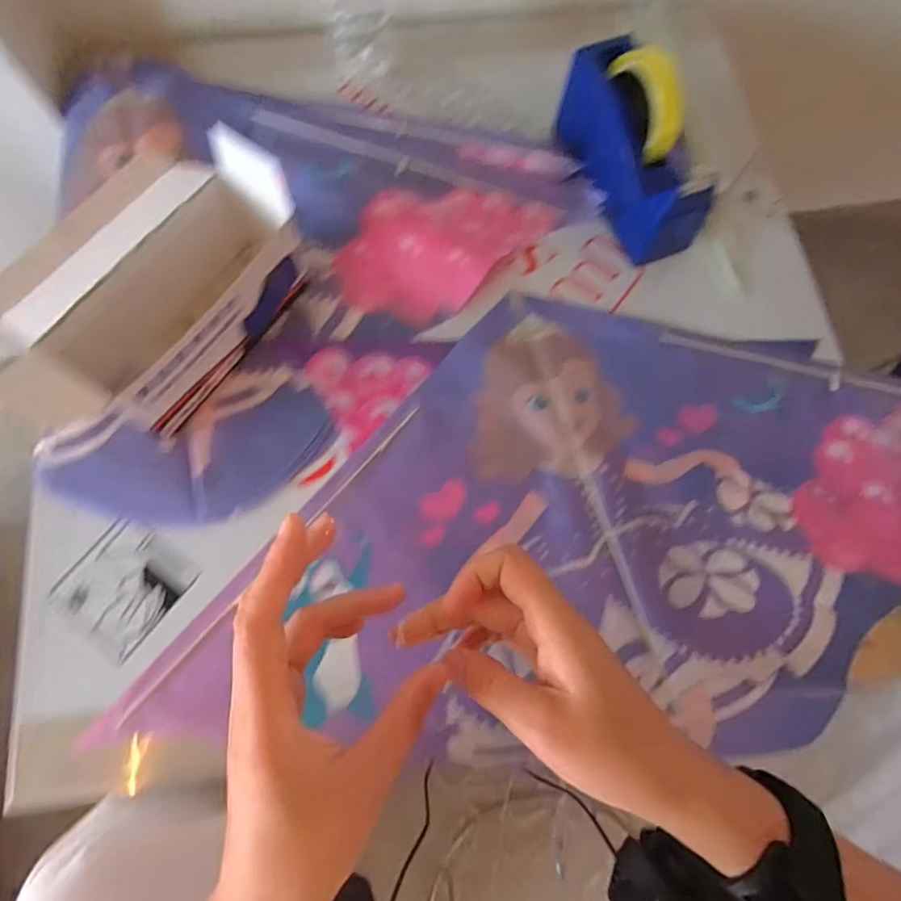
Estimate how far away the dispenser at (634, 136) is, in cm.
53.2
